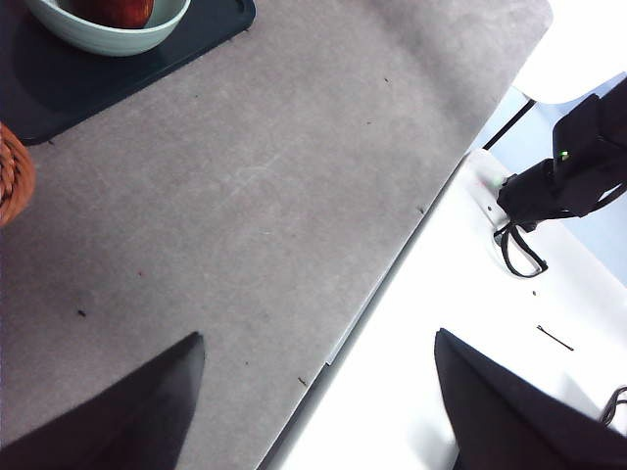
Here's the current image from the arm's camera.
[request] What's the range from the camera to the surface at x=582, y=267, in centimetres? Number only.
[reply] 56.5
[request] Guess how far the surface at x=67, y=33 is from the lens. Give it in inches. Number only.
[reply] 11.9
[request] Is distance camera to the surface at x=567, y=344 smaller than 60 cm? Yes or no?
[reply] yes
